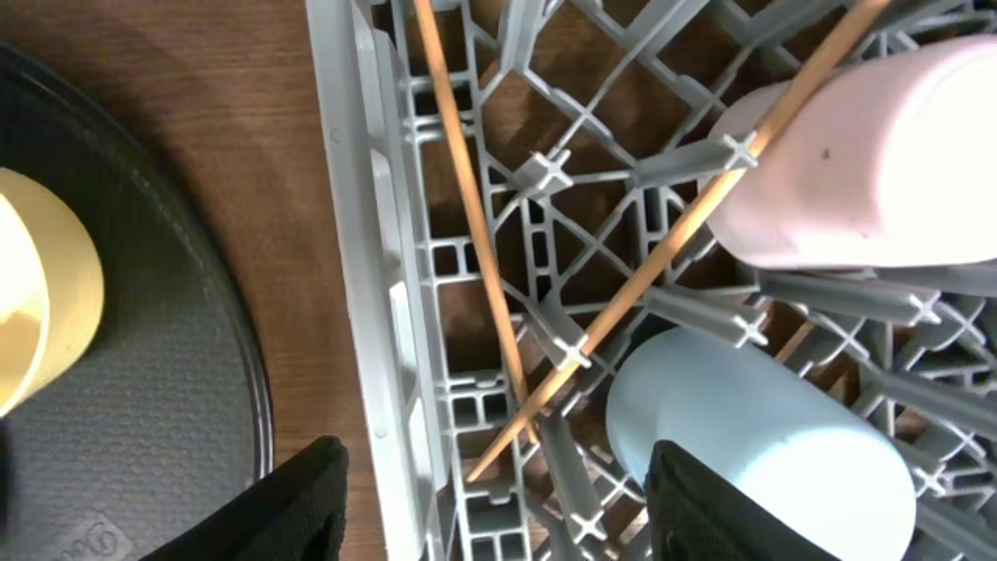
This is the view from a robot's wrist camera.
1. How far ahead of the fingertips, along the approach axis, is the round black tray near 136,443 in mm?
109
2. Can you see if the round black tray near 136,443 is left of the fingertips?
Yes
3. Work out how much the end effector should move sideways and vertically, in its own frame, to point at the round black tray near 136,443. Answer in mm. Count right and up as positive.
-169, -97
